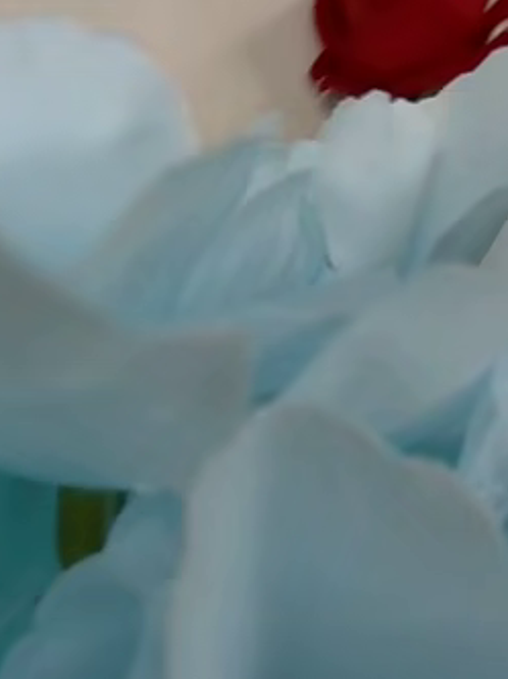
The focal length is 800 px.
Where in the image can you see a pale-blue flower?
(325,596)

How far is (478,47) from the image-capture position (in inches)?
11.65

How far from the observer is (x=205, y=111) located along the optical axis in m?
0.32

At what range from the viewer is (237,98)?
32.7cm

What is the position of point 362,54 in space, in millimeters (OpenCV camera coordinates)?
(41, -107, 300)

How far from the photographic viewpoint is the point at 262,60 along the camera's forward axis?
329mm

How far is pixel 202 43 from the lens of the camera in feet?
1.06

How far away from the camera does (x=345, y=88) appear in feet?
1.03

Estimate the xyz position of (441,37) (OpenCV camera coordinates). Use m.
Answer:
(0.069, -0.111, 0.290)

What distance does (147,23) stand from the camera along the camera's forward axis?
1.034ft

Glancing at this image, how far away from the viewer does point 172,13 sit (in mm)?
318
